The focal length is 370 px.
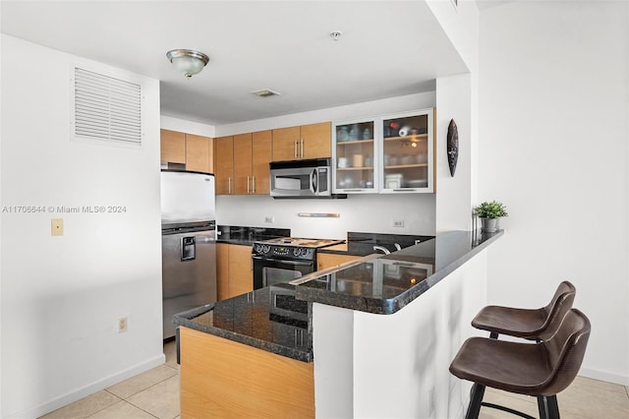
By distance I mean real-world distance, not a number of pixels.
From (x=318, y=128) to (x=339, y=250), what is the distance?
1.29 meters

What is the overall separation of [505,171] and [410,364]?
2.28m

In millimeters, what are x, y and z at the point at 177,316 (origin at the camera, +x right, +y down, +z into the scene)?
(-541, 421, 1448)

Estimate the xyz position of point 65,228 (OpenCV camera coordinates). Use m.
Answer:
(-1.68, 0.13, 2.47)

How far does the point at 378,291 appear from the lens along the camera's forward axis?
0.99m

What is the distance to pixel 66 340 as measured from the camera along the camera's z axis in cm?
248

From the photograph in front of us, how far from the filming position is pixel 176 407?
243cm

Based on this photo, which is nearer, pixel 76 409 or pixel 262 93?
pixel 76 409

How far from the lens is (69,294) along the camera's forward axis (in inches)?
98.5

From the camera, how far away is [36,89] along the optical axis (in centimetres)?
233

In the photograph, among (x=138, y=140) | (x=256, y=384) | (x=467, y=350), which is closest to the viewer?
(x=256, y=384)

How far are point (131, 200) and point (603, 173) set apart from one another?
3.59m

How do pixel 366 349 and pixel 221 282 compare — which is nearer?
pixel 366 349

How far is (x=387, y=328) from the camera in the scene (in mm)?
1189

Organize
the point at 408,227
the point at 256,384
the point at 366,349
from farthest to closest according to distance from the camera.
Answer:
1. the point at 408,227
2. the point at 256,384
3. the point at 366,349

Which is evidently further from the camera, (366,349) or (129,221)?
(129,221)

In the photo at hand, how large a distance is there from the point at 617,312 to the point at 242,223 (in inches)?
155

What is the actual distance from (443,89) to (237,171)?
2.56m

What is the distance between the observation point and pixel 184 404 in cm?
149

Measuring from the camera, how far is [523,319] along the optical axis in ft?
6.65

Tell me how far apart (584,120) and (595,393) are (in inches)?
78.2

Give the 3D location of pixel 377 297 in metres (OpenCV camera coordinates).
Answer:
(0.16, 0.22, 0.92)

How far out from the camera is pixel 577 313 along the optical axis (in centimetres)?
139
